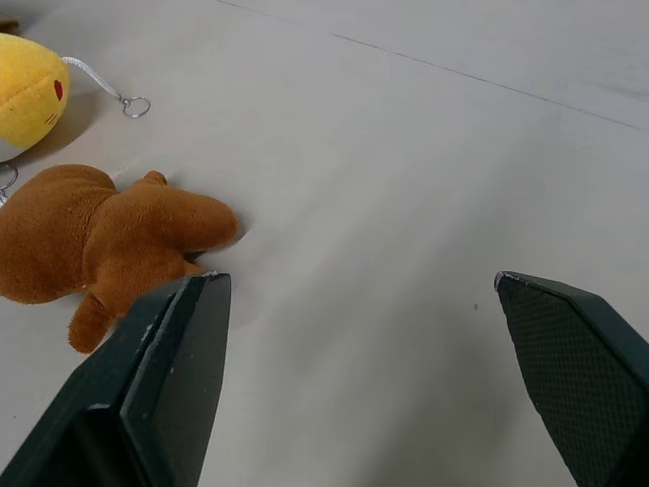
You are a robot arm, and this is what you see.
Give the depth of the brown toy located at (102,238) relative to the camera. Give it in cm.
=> 16.1 cm
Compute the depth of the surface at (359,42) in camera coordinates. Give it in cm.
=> 27.6 cm
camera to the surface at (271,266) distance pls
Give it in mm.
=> 190 mm
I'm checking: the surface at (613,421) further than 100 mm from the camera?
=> No
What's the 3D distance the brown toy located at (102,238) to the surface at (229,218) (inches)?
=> 2.0 in
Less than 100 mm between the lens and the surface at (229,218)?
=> No
